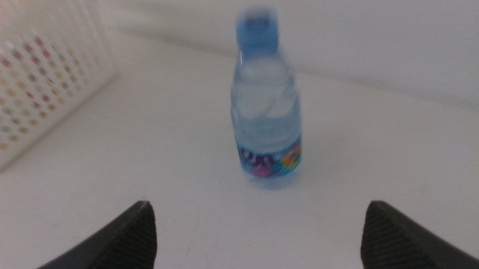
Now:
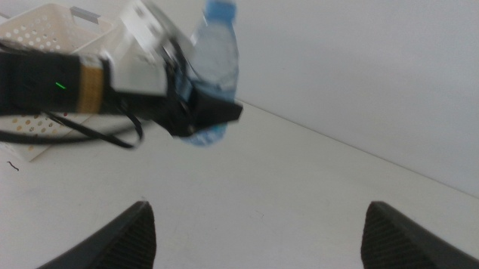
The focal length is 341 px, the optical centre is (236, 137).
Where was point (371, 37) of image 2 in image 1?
out of view
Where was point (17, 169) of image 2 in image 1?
out of view
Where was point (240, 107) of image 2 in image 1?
moved
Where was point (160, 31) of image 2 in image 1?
moved
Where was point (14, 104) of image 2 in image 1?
moved
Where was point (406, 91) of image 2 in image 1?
out of view
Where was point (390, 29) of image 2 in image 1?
out of view
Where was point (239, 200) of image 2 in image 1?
[285, 195]
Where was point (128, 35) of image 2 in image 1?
moved
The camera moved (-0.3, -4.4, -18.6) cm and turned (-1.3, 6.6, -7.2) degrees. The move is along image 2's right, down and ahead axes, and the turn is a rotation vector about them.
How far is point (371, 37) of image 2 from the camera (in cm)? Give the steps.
Match in image 1: out of view, so can't triangulate
Estimated depth ≈ 48.9 cm
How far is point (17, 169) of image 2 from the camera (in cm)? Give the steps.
Match in image 1: out of view, so can't triangulate
Estimated depth ≈ 55.9 cm
